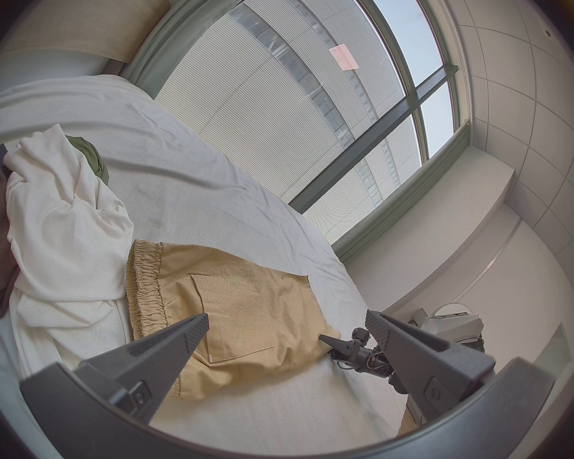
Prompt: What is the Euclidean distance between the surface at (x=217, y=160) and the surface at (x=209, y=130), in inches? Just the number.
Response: 15.0

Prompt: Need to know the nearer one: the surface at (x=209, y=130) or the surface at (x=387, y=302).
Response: surface at (x=209, y=130)

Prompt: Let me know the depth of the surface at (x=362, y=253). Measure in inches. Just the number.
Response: 79.7

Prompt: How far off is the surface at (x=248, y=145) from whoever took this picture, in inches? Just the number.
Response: 42.5

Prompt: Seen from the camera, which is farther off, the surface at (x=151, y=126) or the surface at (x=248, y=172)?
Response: surface at (x=248, y=172)

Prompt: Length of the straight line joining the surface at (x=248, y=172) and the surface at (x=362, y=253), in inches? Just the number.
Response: 65.6

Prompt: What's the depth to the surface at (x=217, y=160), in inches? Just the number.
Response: 29.4

